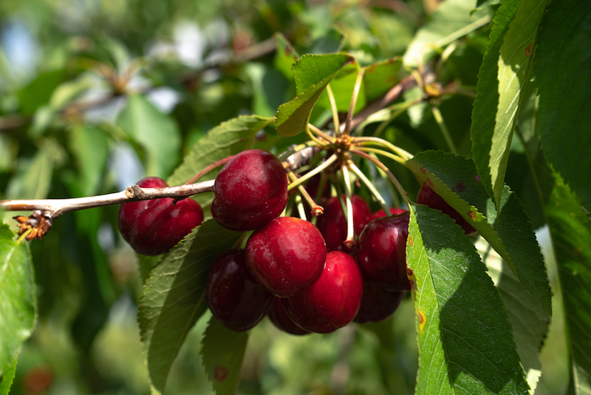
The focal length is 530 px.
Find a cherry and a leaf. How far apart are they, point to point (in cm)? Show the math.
Cherry: at (157, 220), depth ~ 15.7 cm
Leaf: at (486, 217), depth ~ 15.0 cm
Gap in the image plane ~ 9.5 cm
Depth gap = 15.7 - 15.0 = 0.7 cm
Straight-line distance = sqrt(gap in the image plane**2 + depth gap**2) = sqrt(9.5**2 + 0.7**2) = 9.5 cm
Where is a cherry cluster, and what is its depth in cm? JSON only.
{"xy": [287, 250], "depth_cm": 14.1}
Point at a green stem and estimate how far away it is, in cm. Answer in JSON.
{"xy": [369, 186], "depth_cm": 17.2}
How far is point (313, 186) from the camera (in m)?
0.193
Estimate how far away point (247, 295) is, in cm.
15.5
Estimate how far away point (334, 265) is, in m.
0.155
